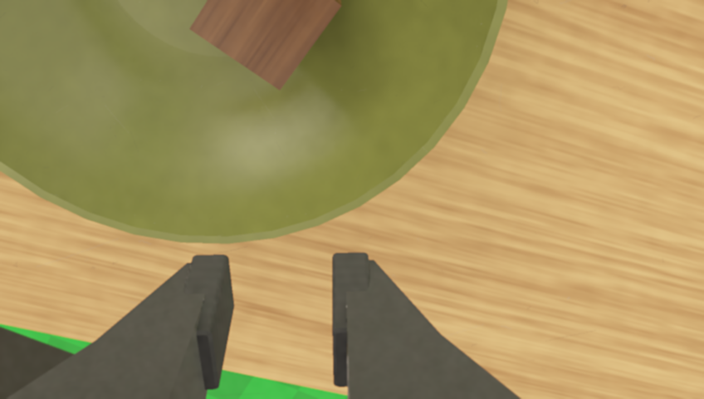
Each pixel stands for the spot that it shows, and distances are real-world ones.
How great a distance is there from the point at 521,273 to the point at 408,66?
12.1 cm

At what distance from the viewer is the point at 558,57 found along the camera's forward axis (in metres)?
0.25

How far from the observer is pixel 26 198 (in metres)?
0.27

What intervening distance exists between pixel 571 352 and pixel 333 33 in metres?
0.19

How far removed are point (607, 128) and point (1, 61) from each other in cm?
22.0

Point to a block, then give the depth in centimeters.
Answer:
[265,32], 20.5 centimeters

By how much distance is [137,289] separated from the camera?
29.4 cm

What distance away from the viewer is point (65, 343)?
12.10 inches

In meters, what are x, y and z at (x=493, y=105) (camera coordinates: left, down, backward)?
(-0.055, -0.036, -0.260)

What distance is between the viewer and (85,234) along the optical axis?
28.0 cm

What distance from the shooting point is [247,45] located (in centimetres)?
20.6

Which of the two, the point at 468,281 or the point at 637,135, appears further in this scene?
the point at 468,281

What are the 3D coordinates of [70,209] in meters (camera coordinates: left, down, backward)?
(0.092, 0.003, -0.220)

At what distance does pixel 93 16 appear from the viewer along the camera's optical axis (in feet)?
0.76

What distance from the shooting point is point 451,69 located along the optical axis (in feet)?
0.69

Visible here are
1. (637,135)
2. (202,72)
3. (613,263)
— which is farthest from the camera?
(613,263)

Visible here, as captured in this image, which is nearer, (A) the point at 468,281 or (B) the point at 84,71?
(B) the point at 84,71

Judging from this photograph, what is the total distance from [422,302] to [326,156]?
3.99 inches
